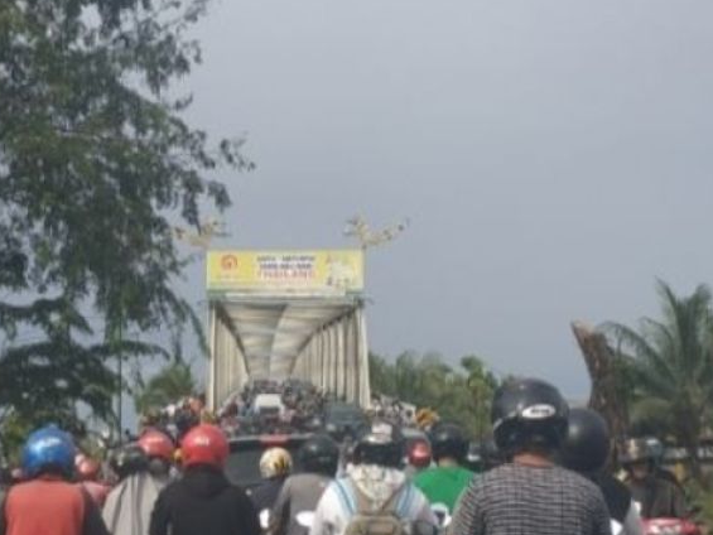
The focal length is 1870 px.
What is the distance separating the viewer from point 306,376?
171 feet

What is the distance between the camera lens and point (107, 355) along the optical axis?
3127 centimetres

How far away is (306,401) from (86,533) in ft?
99.0

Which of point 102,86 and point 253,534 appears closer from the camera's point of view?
point 253,534

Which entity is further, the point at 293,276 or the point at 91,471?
the point at 293,276

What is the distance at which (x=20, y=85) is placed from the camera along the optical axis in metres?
21.8

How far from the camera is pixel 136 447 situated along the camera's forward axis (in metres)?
12.2

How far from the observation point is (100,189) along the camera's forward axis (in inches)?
860

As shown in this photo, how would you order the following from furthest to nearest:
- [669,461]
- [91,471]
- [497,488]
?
[669,461]
[91,471]
[497,488]

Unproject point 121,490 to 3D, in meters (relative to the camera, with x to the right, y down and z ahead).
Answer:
(-1.39, 1.32, 11.04)

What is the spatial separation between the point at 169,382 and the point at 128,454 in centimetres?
5286

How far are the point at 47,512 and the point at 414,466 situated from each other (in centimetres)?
472

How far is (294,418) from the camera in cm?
2933

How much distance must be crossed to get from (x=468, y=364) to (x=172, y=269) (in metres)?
49.4

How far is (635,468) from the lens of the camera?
12.1m

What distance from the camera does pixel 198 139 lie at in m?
23.5

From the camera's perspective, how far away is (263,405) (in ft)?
111

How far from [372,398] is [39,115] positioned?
72.5 ft

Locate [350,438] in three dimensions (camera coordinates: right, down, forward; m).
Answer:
(-0.06, 1.49, 16.30)

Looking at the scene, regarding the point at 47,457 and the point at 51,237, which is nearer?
the point at 47,457

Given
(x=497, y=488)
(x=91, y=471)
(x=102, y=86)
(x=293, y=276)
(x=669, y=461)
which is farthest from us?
(x=293, y=276)

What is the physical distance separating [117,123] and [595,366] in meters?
7.06

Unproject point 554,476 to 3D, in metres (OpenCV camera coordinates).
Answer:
(0.63, 0.66, 5.95)
